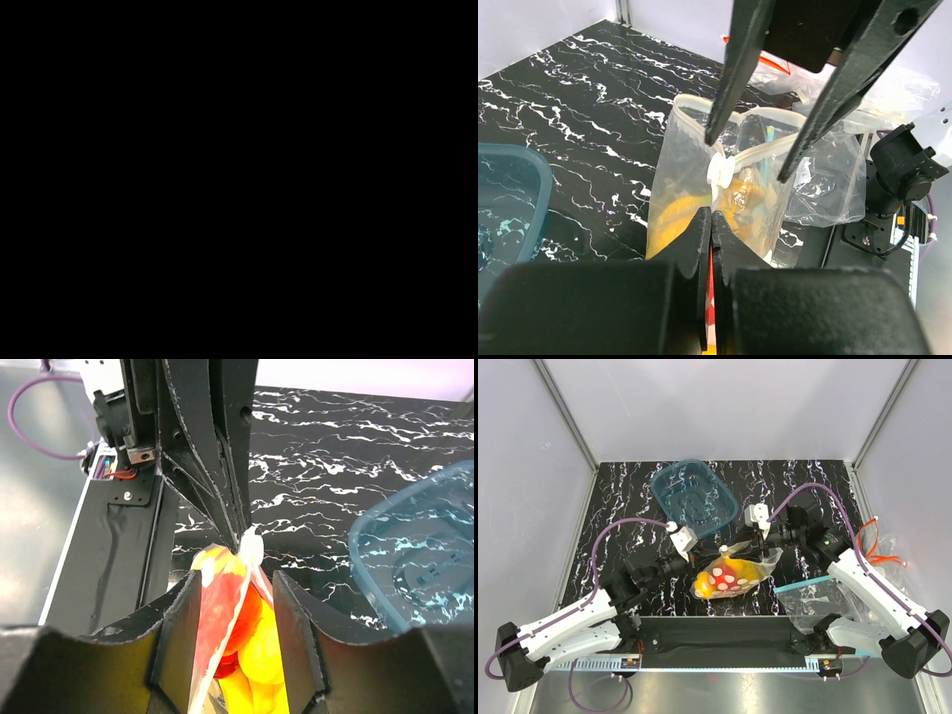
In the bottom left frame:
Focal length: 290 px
| jaw tip to the slider at column 250, row 548 distance | 0.021 meters |
